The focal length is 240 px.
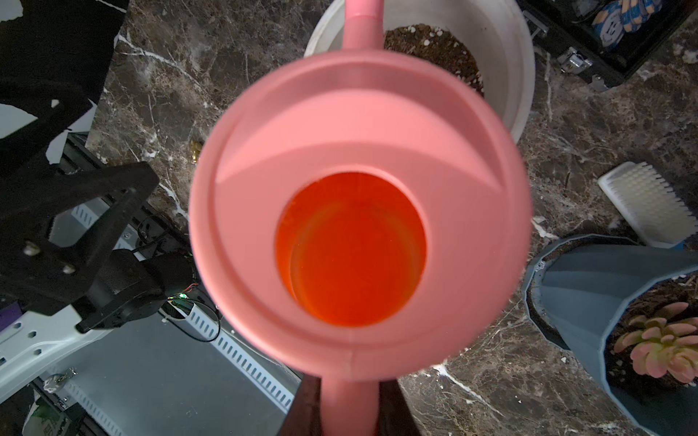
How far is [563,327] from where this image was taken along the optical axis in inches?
9.43

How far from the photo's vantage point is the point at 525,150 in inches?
11.36

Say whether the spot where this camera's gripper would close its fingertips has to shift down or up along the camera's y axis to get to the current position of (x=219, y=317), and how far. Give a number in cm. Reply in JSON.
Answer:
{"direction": "down", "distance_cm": 10.1}

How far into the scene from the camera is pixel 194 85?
37.8 centimetres

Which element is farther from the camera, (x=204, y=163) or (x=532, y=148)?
(x=532, y=148)

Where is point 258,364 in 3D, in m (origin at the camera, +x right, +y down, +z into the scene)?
(-0.151, 0.228, 0.425)

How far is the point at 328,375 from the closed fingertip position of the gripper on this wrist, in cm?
4.5

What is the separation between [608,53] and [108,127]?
0.697m

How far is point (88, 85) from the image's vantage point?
42.3 centimetres

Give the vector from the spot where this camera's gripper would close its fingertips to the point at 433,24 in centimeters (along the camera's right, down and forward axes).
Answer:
(6.8, -19.6, 9.5)

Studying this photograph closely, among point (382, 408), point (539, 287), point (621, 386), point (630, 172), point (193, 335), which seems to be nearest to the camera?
point (382, 408)

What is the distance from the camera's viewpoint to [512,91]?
0.169 m

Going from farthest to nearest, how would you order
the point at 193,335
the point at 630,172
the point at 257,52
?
the point at 193,335 → the point at 257,52 → the point at 630,172

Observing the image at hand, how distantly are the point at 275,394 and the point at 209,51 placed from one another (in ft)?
1.729

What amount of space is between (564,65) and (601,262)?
188mm

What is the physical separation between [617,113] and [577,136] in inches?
1.55

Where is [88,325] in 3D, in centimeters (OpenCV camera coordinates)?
(-29.2, 10.7, 27.7)

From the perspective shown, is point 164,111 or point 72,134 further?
point 72,134

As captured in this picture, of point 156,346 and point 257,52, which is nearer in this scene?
point 257,52

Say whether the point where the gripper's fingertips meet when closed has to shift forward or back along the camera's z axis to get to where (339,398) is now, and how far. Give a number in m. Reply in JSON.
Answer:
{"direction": "back", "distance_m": 0.036}

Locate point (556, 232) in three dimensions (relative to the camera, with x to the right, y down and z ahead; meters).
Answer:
(0.254, 0.009, 0.294)

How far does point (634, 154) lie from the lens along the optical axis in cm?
26.5

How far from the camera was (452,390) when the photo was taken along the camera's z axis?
1.160 feet

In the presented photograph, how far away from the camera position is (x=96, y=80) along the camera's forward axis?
0.427m

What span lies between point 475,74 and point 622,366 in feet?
0.925

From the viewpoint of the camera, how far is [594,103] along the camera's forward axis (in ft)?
0.873

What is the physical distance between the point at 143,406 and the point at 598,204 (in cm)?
84.5
